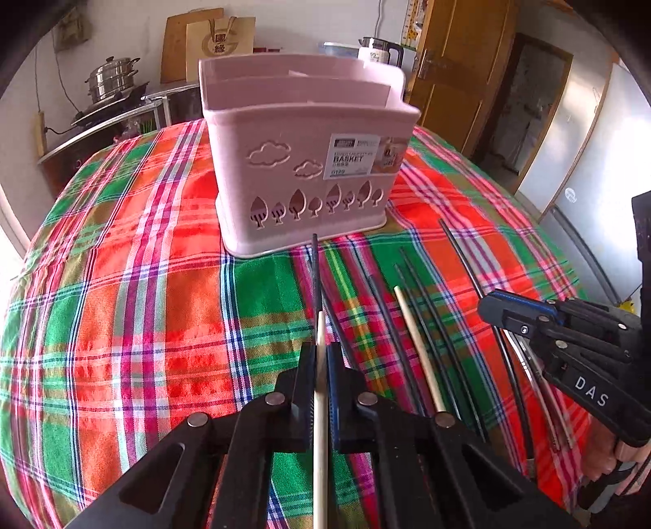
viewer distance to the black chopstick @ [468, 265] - 20.4 cm
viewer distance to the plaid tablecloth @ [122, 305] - 13.8 cm
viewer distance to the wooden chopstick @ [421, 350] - 15.0 cm
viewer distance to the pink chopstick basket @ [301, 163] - 14.2 cm
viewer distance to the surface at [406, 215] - 23.3 cm
